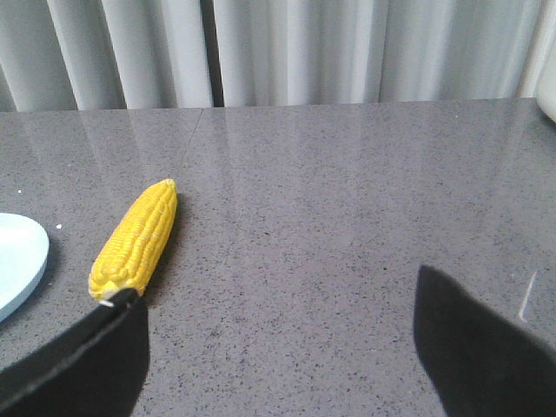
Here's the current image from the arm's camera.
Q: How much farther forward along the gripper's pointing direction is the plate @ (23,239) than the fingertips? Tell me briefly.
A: The plate: 302 mm.
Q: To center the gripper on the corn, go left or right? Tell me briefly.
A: Left, that's it.
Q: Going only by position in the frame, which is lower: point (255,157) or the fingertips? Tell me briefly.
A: The fingertips are lower in the frame.
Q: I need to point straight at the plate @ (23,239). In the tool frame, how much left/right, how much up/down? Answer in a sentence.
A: It's 265 mm to the left and 125 mm down.
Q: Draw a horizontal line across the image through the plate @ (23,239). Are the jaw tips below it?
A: Yes.
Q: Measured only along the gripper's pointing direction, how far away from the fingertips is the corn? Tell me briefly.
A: Approximately 221 mm.
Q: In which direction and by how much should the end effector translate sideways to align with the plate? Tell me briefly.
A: Should be 265 mm to the left.
